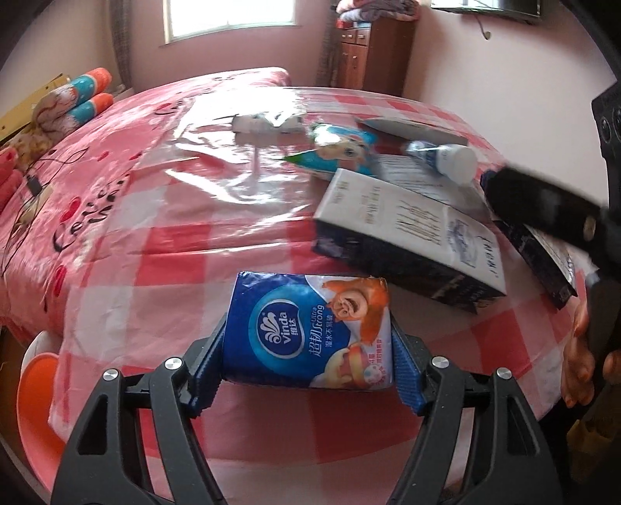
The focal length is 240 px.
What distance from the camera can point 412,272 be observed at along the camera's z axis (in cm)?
12.6

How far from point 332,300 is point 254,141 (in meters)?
0.22

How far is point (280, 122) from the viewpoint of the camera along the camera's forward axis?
0.834 ft

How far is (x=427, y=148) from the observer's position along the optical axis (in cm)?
19.4

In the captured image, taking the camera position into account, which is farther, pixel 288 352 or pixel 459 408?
pixel 288 352

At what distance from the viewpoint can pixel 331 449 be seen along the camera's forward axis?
0.09 metres

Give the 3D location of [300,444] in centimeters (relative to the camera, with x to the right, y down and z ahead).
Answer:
(-0.3, 9.4, 9.0)

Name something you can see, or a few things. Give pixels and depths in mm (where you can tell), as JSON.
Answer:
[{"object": "table", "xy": [163, 248], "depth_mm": 155}, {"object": "window", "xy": [229, 15]}, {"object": "blue Vinda tissue pack", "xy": [310, 330], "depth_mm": 94}]

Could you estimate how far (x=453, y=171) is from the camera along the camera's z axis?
0.17m

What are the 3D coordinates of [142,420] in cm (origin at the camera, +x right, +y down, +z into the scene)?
(-9.3, 9.4, 8.4)

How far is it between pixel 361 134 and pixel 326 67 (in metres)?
2.46

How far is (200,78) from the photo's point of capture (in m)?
1.15

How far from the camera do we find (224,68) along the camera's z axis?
1841 millimetres

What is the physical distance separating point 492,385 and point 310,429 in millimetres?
86

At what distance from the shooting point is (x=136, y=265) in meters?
0.14

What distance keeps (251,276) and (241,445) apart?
0.290 ft

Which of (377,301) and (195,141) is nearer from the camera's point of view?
(377,301)
